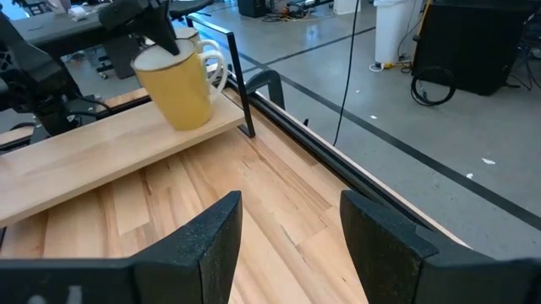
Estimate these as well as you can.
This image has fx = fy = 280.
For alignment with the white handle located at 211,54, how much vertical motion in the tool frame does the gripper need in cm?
Move 5.0 centimeters up.
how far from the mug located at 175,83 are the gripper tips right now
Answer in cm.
Approximately 33.8 centimeters.
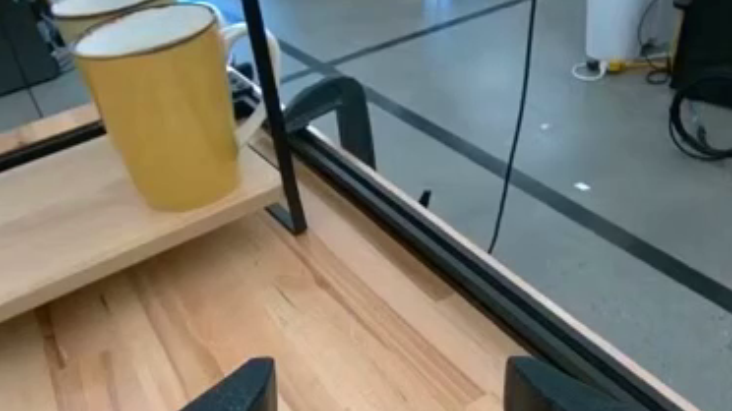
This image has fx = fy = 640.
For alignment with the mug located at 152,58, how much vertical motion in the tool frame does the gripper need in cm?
Move 4.1 centimeters up.
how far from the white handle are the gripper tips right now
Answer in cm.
Approximately 36.2 centimeters.
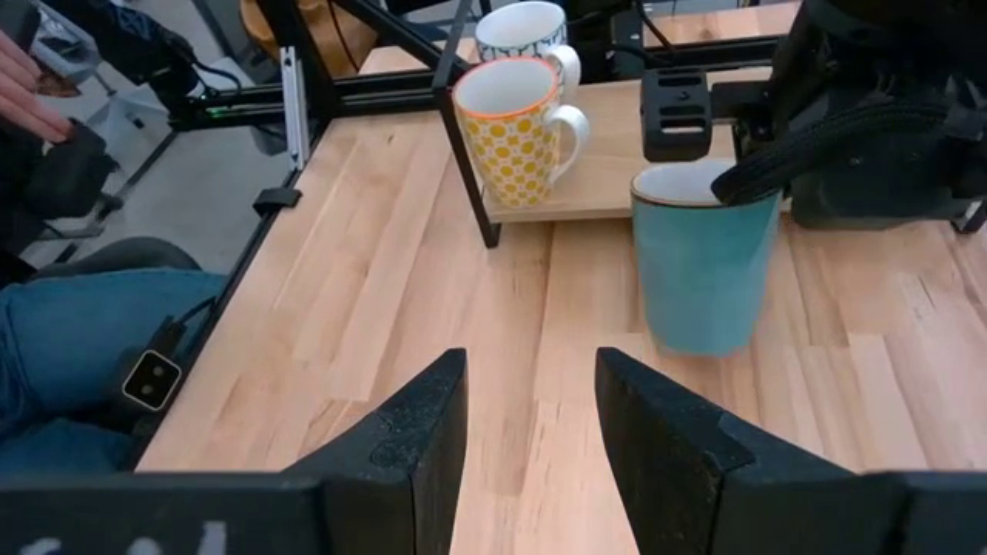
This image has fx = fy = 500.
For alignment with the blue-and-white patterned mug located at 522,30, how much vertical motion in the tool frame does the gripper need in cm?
Move 10.7 centimeters up.
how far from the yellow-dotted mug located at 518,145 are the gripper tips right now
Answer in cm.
Approximately 30.8 centimeters.
